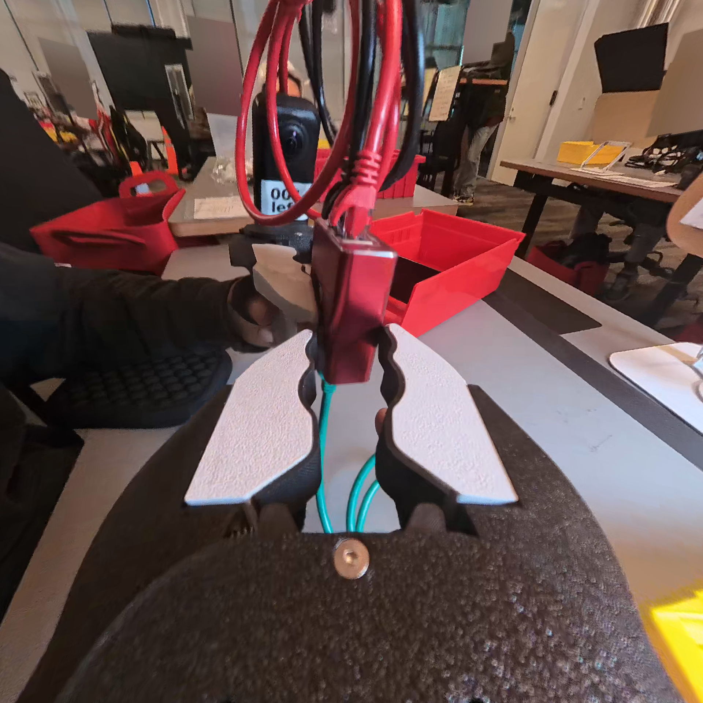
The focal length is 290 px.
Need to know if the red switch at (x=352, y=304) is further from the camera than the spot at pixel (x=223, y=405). yes
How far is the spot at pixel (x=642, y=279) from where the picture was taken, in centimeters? In this image, the depth of the spot at pixel (x=642, y=279) is roughly 220.1 cm.
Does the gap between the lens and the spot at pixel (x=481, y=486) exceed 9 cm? no
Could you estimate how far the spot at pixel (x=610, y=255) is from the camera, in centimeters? The spot at pixel (x=610, y=255) appears at a camera distance of 218.2 cm.
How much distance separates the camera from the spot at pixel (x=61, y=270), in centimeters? From the viewpoint of this photo, the spot at pixel (x=61, y=270) is 33.7 cm away.
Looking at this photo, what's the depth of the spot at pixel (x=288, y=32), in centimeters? From the lens, the spot at pixel (x=288, y=32) is about 14.6 cm away.
